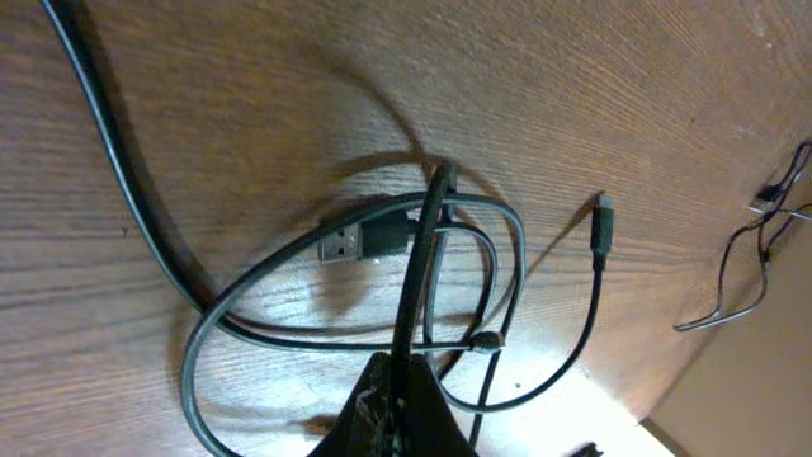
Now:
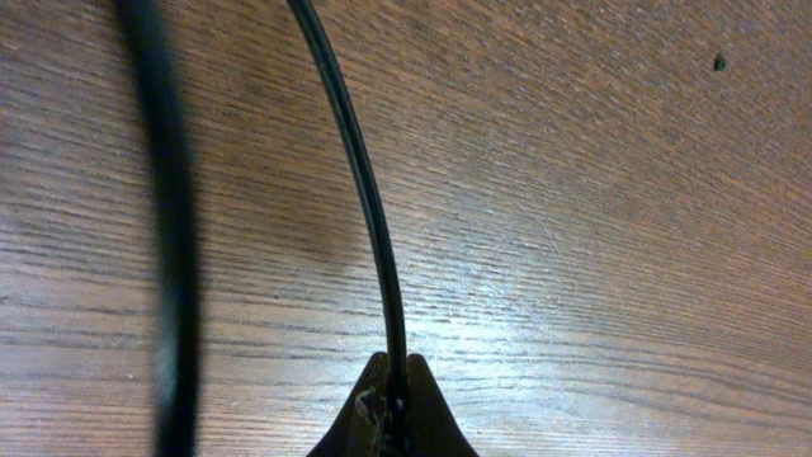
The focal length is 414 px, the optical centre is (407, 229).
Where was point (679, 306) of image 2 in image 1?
[488, 184]
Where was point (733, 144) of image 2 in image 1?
[509, 0]
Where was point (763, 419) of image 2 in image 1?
[580, 279]
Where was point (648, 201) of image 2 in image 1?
[430, 68]
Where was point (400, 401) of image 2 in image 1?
on the gripper
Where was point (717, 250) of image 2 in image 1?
[514, 122]
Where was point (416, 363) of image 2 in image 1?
on the gripper
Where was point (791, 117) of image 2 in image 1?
out of view
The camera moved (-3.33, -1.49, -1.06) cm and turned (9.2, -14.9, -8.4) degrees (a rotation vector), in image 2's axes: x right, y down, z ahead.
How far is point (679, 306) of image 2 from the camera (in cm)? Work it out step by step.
In image 1: (488, 184)
Lens distortion: small
With the camera's turn undone = (488, 184) rotated by (-9.2, 14.9, 8.4) degrees = (609, 272)
Disparity in x = 609 - 679 = -70 px
Pixels from centre = 609 - 407 = 202 px
Depth = (focal length × move right - pixels from centre × move ahead) / disparity = (414 × (-3.33) - 202 × (-1.06)) / (-70) = (-1378.62 - (-214.12)) / (-70) = -1164.5 / (-70) = 16.6 cm
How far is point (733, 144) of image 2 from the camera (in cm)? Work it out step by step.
In image 1: (509, 0)
Lens distortion: small
With the camera's turn undone = (509, 0) rotated by (-9.2, 14.9, 8.4) degrees = (652, 86)
Disparity in x = 652 - 733 = -81 px
Pixels from centre = 652 - 407 = 245 px
Depth = (focal length × move right - pixels from centre × move ahead) / disparity = (414 × (-3.33) - 245 × (-1.06)) / (-81) = (-1378.62 - (-259.7)) / (-81) = -1118.92 / (-81) = 13.8 cm
